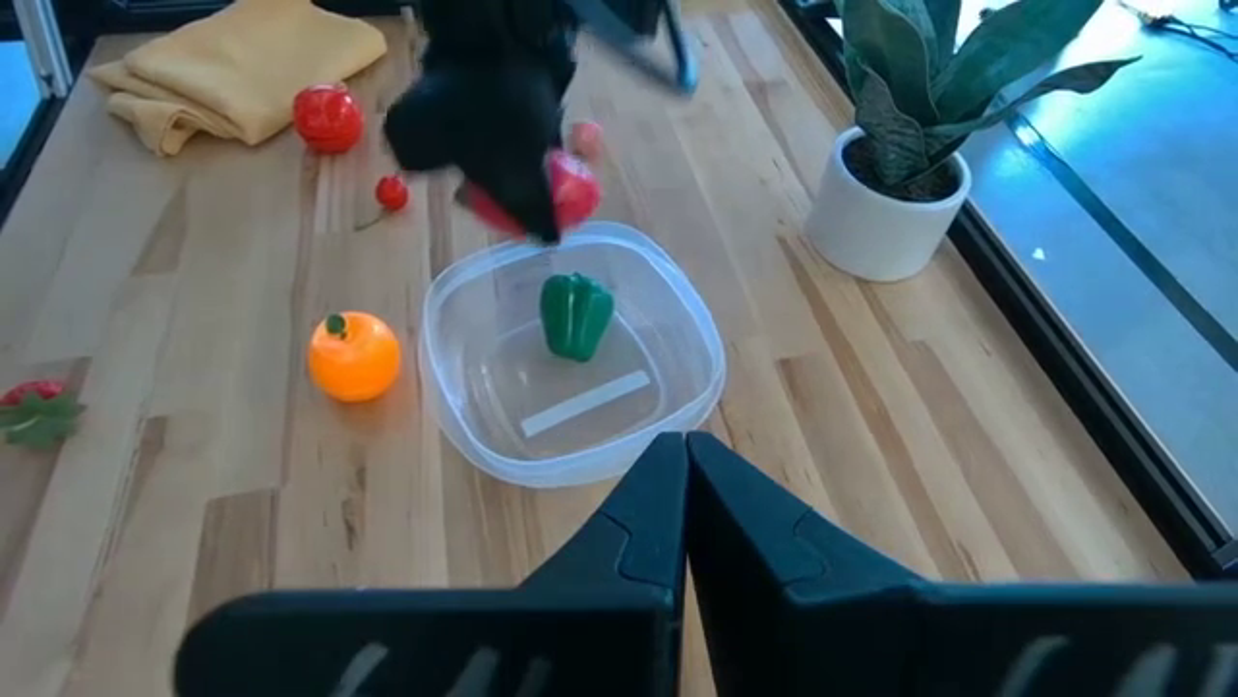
Question: In OpenGL-style texture coordinates with v = 0 at the bottom of the image, which has the greater v, the tomato @ (x=329, y=119) or the orange @ (x=354, y=345)?
Answer: the tomato

Question: If one person said the green pepper @ (x=577, y=303) is left of the orange @ (x=354, y=345) and another said the orange @ (x=354, y=345) is left of the green pepper @ (x=577, y=303), which claim would be right, the second claim or the first claim?
Answer: the second claim

Question: Suppose the tomato @ (x=329, y=119) is dragged straight away from the green pepper @ (x=577, y=303). Which way does it move in the camera's view, right or left?
Answer: left

